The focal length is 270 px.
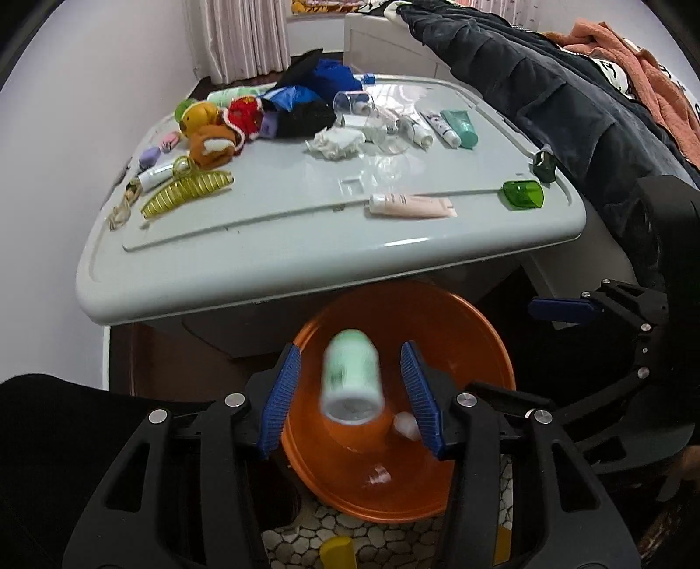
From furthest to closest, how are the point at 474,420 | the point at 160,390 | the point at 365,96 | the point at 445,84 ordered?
the point at 160,390 > the point at 445,84 > the point at 365,96 > the point at 474,420

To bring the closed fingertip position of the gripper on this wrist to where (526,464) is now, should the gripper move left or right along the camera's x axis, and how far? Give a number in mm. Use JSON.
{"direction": "right", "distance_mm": 51}

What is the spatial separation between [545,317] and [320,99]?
1.224 feet

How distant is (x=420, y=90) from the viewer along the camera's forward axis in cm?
40.4

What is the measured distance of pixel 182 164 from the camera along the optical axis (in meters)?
0.228

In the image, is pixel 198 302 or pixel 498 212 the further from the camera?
pixel 498 212

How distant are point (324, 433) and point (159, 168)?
1.214 feet

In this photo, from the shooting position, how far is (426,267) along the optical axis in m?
0.217

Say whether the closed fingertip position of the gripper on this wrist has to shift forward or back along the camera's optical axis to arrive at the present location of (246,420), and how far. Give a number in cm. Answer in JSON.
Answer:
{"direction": "back", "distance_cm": 5.9}

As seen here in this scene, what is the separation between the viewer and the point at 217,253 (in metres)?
0.205

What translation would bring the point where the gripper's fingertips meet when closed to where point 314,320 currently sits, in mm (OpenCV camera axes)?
(-36, -1, 124)

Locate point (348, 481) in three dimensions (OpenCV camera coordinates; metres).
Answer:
(-0.004, 0.200, 0.222)

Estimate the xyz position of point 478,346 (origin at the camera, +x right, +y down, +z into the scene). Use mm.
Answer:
(138, 68, 268)

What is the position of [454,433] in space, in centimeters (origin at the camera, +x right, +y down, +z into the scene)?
(2.9, 4.3, 6.5)

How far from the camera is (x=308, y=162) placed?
268 millimetres

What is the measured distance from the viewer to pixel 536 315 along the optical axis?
173 mm

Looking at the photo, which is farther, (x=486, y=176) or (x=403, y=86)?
(x=403, y=86)

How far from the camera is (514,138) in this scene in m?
0.324

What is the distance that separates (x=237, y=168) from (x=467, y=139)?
0.286 m

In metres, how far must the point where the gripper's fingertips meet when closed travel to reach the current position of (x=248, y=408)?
0.064

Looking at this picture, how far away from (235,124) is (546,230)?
1.242 ft

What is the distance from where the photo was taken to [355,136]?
0.870ft

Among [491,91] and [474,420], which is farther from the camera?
[491,91]

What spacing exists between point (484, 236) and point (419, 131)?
16.2 cm

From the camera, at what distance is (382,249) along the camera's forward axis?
20.9 centimetres

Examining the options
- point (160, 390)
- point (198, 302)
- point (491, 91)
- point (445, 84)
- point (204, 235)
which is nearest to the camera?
point (198, 302)

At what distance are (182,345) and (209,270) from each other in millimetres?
485
